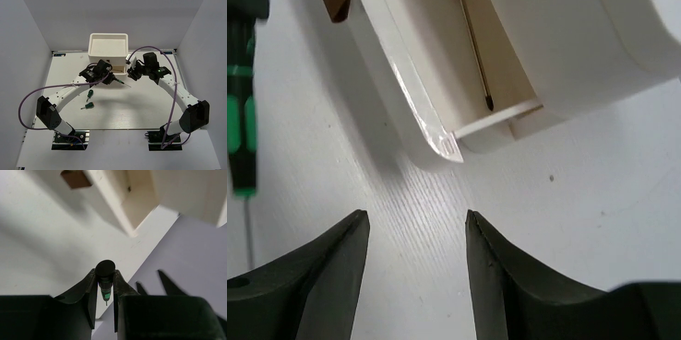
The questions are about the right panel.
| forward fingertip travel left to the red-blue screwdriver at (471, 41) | 18.6 centimetres. |
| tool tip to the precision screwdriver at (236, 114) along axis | 2.7 centimetres. |
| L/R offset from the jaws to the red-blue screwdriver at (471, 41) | 3.6 centimetres to the right. |
